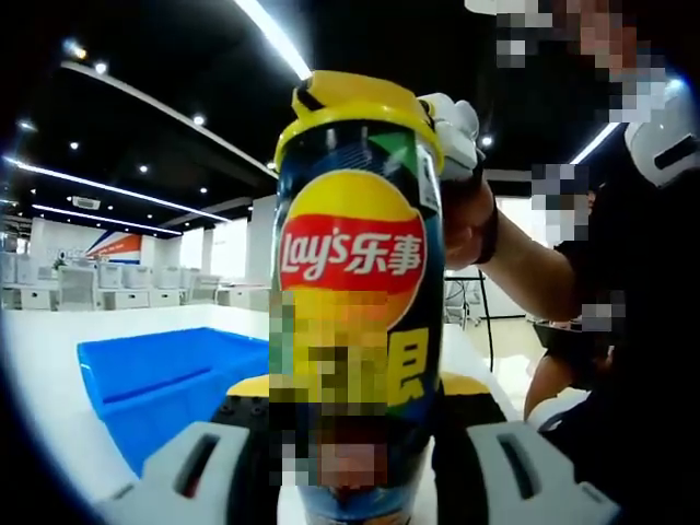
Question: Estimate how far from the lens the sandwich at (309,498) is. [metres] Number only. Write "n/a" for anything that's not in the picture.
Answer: n/a

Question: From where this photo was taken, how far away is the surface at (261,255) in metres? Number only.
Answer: 4.20

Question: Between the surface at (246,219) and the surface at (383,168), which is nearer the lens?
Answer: surface at (383,168)

